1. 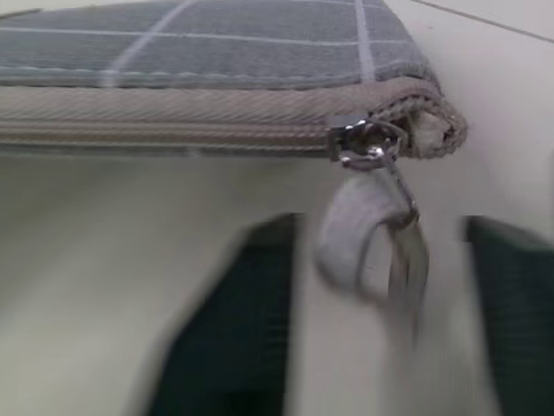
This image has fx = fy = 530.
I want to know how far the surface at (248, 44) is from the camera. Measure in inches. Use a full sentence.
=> Relative to the camera, the surface at (248, 44) sits at a depth of 4.3 in.
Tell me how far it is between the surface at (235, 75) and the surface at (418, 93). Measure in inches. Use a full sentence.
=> The vector from the surface at (235, 75) to the surface at (418, 93) has a length of 1.3 in.
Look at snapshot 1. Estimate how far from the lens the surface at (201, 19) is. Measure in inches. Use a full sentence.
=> Looking through the camera, the surface at (201, 19) is about 5.1 in away.
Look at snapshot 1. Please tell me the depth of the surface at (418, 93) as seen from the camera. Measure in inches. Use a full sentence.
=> The estimated depth of the surface at (418, 93) from the camera is 3.6 in.
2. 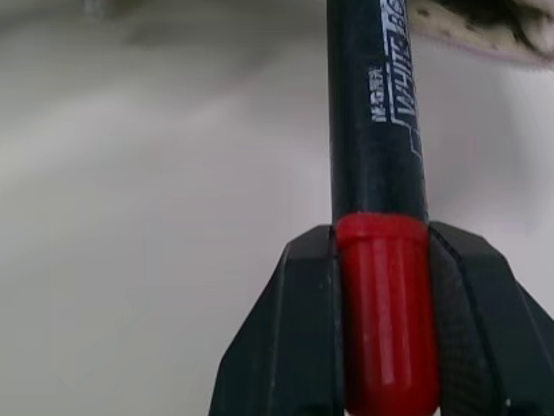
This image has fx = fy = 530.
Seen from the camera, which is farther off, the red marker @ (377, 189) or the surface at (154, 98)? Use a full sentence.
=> Between the red marker @ (377, 189) and the surface at (154, 98), the object deeper in the scene is the surface at (154, 98).
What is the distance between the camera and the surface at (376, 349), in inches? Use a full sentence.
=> In camera coordinates, the surface at (376, 349) has a depth of 2.9 in.
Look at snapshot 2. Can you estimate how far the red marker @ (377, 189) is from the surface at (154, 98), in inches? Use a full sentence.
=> In the real scene, the surface at (154, 98) and the red marker @ (377, 189) are separated by 4.3 in, point to point.
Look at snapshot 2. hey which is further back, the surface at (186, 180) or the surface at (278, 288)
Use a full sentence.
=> From the camera's viewpoint, the farther of the surface at (186, 180) and the surface at (278, 288) is the surface at (186, 180).
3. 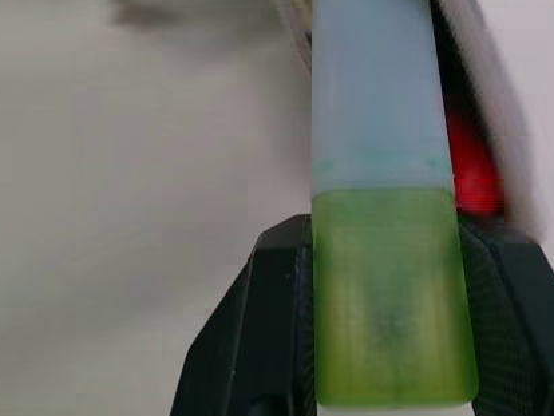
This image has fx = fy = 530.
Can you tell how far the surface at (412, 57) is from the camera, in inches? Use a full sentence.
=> The camera's distance to the surface at (412, 57) comes out to 3.7 in.
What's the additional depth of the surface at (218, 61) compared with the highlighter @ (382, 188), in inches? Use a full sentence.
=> Along the viewing axis, the surface at (218, 61) lies beyond the highlighter @ (382, 188) by 2.9 in.
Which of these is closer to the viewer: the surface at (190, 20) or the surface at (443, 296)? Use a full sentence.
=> Out of the surface at (190, 20) and the surface at (443, 296), closest to the camera is the surface at (443, 296).
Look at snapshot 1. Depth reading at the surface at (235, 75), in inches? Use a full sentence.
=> The z-distance from the camera to the surface at (235, 75) is 3.5 in.
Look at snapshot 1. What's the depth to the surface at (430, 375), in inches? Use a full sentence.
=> Looking through the camera, the surface at (430, 375) is about 4.5 in away.
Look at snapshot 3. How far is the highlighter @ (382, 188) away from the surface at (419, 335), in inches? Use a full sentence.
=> Between the highlighter @ (382, 188) and the surface at (419, 335), the distance is 1.0 in.
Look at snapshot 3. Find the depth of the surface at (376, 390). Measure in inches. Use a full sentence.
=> In camera coordinates, the surface at (376, 390) has a depth of 2.8 in.
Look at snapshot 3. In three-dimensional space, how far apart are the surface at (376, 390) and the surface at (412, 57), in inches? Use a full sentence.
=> Between the surface at (376, 390) and the surface at (412, 57), the distance is 2.3 in.
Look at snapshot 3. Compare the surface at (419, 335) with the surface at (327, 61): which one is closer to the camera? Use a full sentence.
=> For the surface at (419, 335) versus the surface at (327, 61), closer to the camera is the surface at (419, 335).
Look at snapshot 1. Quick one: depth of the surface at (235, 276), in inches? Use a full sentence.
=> The camera's distance to the surface at (235, 276) comes out to 3.0 in.
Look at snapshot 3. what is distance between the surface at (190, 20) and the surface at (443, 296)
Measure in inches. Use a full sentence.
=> Taking depth into account, the surface at (190, 20) and the surface at (443, 296) are 4.7 in apart.
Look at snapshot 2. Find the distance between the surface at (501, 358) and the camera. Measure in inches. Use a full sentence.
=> The estimated depth of the surface at (501, 358) from the camera is 2.3 in.
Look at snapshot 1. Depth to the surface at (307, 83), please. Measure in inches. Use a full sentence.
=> In camera coordinates, the surface at (307, 83) has a depth of 3.5 in.
